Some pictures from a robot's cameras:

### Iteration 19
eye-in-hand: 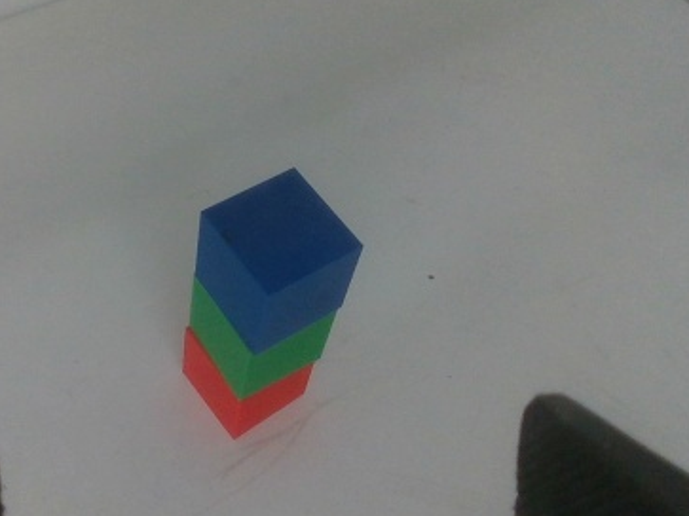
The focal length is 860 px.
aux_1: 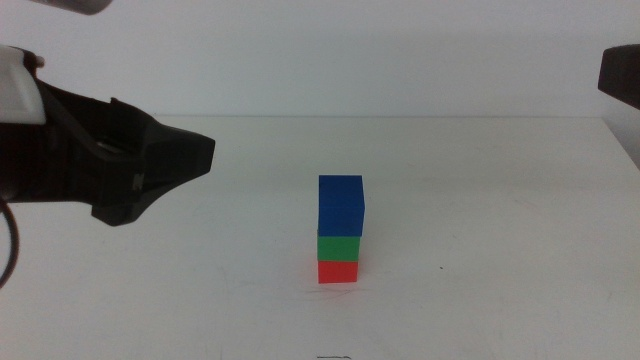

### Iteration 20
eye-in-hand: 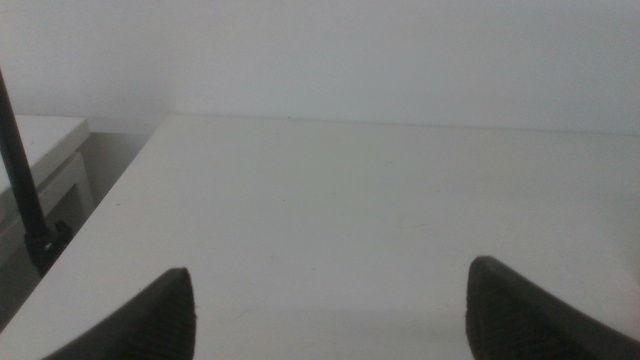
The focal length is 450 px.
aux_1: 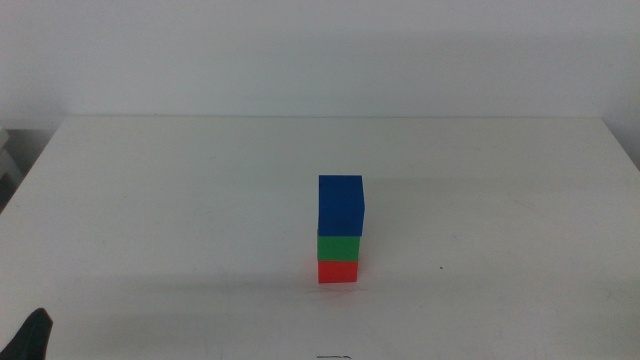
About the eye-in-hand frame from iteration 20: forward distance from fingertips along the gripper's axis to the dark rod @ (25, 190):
29 centimetres
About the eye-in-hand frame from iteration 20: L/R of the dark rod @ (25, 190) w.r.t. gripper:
left
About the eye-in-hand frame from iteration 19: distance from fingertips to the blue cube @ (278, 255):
23 centimetres
